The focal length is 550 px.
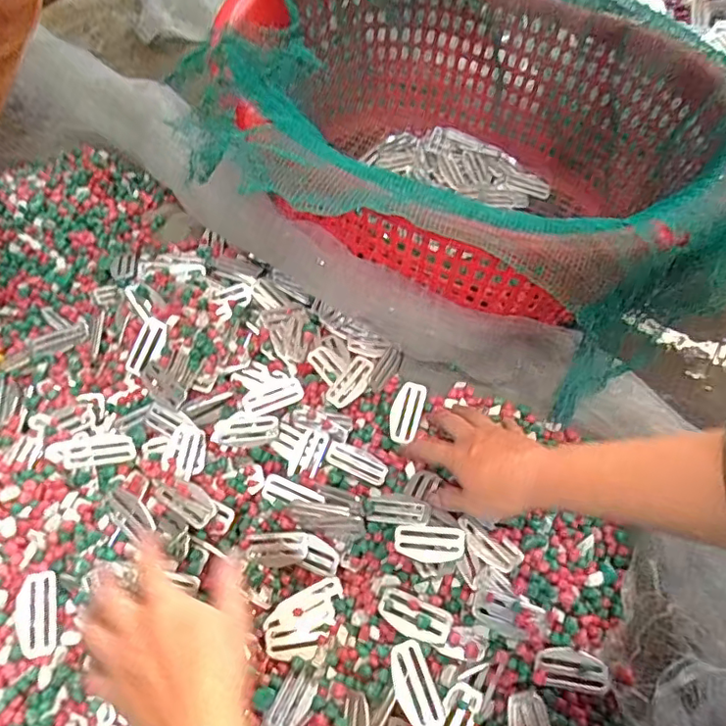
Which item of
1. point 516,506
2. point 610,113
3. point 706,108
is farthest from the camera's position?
point 610,113

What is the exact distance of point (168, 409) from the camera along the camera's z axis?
532 millimetres

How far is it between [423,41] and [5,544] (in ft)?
2.374

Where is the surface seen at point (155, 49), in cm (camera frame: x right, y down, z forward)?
(-32.6, -49.2, 86.4)

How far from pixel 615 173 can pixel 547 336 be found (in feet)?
0.892

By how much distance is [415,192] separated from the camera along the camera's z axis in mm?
467

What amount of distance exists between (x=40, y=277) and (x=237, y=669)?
495mm

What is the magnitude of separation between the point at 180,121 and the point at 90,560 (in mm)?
373

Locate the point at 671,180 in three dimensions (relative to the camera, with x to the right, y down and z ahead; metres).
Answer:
(0.343, -0.202, 0.614)

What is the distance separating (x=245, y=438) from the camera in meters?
0.539

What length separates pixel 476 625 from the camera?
435 mm

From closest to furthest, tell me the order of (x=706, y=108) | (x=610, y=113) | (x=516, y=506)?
(x=516, y=506) → (x=706, y=108) → (x=610, y=113)

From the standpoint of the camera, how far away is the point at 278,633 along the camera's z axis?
0.461 meters

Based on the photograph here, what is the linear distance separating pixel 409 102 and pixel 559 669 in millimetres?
705

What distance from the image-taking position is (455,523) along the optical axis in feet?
1.569

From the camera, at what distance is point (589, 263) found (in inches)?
16.78

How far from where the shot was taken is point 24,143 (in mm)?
721

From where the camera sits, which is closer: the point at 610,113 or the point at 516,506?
the point at 516,506

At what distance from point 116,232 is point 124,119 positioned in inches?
6.26

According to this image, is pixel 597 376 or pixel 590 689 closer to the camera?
pixel 590 689

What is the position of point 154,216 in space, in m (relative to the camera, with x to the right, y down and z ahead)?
(-0.263, -0.185, 0.696)

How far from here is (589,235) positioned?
432 mm

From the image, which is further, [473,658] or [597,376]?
[597,376]
